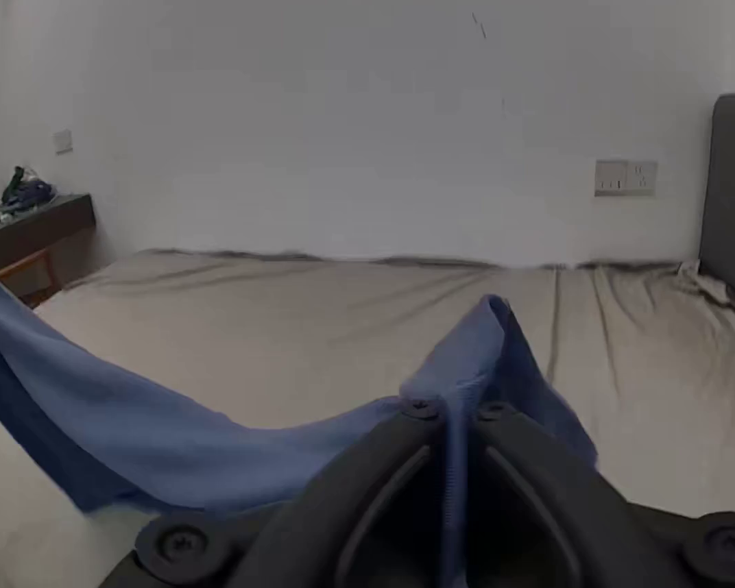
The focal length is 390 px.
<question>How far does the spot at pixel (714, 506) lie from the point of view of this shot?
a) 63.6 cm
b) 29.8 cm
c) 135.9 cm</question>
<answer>b</answer>
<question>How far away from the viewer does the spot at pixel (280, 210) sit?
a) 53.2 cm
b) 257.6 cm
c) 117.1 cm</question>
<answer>c</answer>
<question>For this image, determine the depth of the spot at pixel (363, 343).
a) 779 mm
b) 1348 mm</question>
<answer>a</answer>
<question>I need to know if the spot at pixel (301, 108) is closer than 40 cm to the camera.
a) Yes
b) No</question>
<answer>b</answer>
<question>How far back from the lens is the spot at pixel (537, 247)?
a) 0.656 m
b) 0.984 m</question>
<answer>b</answer>
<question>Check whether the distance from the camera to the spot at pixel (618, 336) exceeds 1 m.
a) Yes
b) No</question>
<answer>b</answer>
